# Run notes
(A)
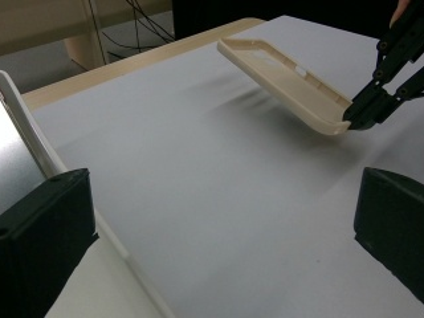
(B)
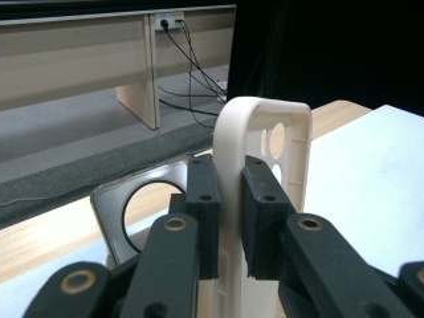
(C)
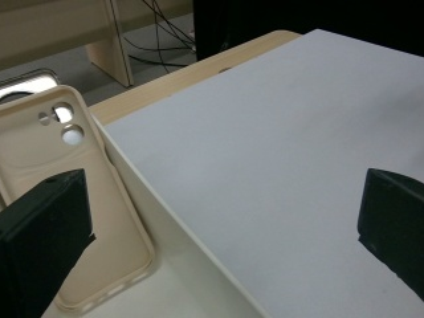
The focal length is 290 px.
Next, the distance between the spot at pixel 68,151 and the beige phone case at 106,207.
5.6 cm

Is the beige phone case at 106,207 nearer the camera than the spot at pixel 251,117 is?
yes

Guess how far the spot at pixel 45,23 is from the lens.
134.8 cm

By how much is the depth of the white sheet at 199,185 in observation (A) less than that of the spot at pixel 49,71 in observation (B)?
105.5 cm

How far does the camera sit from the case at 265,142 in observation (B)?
16.2 cm

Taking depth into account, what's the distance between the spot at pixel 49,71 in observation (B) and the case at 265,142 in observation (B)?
146.1 cm

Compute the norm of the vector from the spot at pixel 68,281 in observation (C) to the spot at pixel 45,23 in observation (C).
152.4 cm

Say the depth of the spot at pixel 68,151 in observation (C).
23.4 cm

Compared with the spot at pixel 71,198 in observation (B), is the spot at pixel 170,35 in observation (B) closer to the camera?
no

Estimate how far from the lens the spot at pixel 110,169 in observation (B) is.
149.5 cm

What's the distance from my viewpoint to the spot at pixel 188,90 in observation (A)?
39.4 cm

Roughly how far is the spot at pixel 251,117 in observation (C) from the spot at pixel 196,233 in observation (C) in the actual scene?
19.8 cm

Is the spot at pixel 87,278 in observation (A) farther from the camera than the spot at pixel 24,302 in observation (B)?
no

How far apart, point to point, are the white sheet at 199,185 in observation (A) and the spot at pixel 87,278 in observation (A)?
11.8 cm

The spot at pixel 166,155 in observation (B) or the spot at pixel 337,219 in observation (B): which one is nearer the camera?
the spot at pixel 337,219 in observation (B)

